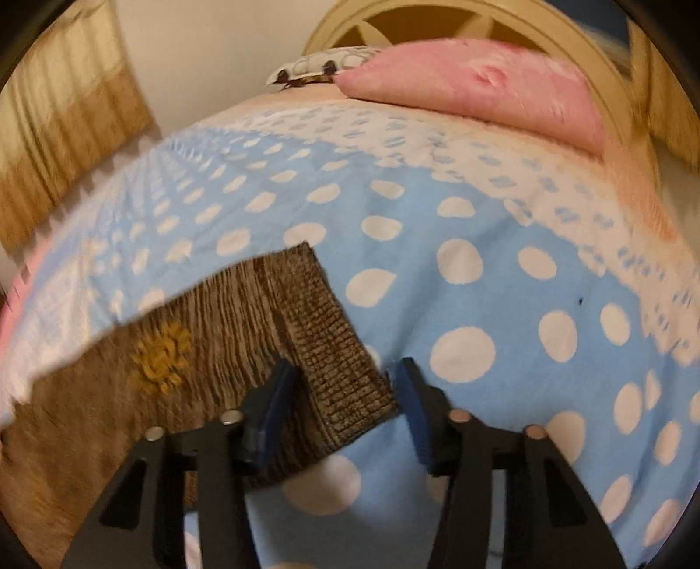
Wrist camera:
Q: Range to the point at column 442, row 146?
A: Roughly 272 mm from the viewpoint.
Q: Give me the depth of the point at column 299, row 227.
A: Close to 208 mm.
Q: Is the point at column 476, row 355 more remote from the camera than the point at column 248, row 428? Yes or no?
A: Yes.
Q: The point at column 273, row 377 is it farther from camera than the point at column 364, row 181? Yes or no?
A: No.
